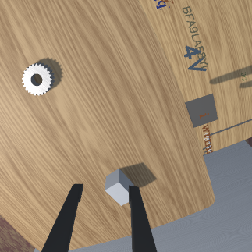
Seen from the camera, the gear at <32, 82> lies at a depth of 8.8 inches.
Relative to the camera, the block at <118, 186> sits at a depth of 10.0 inches.
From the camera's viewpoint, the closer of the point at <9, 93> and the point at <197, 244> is the point at <9, 93>.
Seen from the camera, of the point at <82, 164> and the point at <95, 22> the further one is the point at <82, 164>.
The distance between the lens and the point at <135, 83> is 9.3 inches.
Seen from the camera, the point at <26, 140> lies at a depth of 10.3 inches.
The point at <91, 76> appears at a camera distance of 9.1 inches.
